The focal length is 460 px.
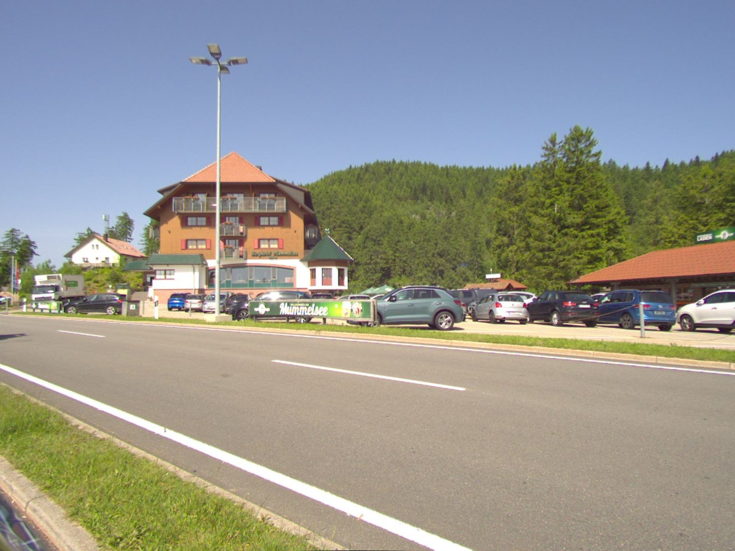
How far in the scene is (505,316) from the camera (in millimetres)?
21109

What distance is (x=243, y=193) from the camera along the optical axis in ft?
192

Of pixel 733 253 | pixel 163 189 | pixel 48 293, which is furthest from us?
pixel 163 189

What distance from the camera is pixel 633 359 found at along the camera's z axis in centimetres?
828

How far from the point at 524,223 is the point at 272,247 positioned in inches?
1319

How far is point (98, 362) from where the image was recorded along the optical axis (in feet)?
29.0

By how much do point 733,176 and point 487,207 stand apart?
27.9m

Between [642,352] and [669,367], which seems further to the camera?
[642,352]

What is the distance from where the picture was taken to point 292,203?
58.7 meters

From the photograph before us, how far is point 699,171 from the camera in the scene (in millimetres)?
67906

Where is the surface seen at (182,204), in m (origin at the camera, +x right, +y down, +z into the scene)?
(-22.98, -8.64, 56.31)

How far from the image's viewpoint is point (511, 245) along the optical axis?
64.6 meters

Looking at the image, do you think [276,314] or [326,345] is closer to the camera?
[326,345]

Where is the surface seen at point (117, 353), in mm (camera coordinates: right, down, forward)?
(-5613, 1701, 10164)

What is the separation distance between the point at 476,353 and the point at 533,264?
4985 cm

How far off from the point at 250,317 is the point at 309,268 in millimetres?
41529

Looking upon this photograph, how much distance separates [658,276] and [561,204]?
1528 centimetres

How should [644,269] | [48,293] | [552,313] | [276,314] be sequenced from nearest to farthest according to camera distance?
[276,314], [552,313], [644,269], [48,293]

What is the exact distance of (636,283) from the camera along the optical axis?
142 ft

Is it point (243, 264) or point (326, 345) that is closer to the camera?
point (326, 345)

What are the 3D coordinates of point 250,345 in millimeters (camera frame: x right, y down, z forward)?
(-2931, 1694, 11369)

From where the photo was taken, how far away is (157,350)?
35.0 feet

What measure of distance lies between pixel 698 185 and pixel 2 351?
6940 cm
